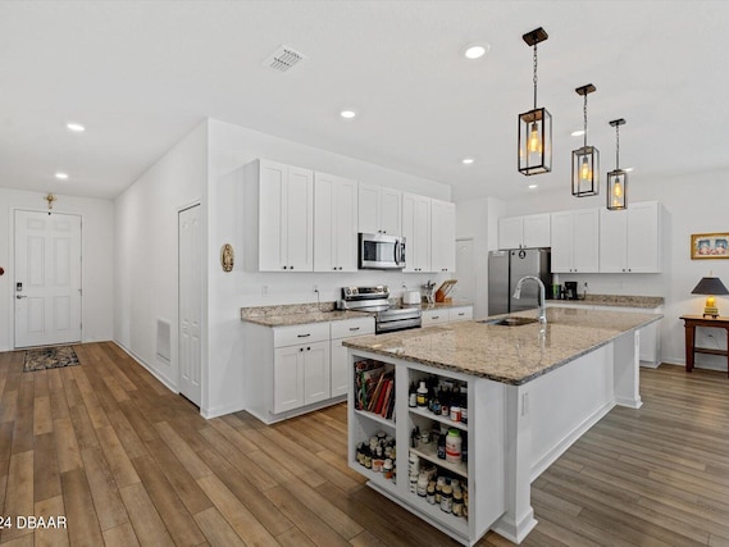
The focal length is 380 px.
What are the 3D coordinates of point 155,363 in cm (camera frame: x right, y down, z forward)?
(-267, 115, 495)

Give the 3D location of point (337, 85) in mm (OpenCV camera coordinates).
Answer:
(-203, -1447, 2927)

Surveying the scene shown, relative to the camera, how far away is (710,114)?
3334 millimetres

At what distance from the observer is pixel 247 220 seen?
3.75 meters

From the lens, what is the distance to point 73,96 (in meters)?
3.20

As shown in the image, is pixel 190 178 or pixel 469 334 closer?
pixel 469 334

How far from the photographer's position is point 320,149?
444 cm

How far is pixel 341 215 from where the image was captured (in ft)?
14.1

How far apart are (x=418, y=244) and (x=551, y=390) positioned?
300 centimetres

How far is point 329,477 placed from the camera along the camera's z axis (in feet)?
8.14

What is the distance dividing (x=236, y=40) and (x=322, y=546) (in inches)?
113

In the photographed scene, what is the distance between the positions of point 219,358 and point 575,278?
18.7 feet

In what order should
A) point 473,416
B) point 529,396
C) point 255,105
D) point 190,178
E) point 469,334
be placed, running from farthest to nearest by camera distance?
1. point 190,178
2. point 255,105
3. point 469,334
4. point 529,396
5. point 473,416

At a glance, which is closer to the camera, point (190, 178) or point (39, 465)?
point (39, 465)

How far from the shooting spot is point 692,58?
2.46 meters

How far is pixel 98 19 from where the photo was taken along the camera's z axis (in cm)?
221

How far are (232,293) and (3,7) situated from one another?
240 centimetres

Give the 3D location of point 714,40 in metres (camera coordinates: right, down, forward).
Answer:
(2.15, -1.43, 2.27)

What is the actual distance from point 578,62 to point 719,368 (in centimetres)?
497

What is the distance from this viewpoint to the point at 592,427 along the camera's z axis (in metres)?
3.20

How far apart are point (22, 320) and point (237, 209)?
5575mm

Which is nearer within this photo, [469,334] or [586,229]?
[469,334]

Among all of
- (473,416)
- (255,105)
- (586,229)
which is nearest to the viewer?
(473,416)
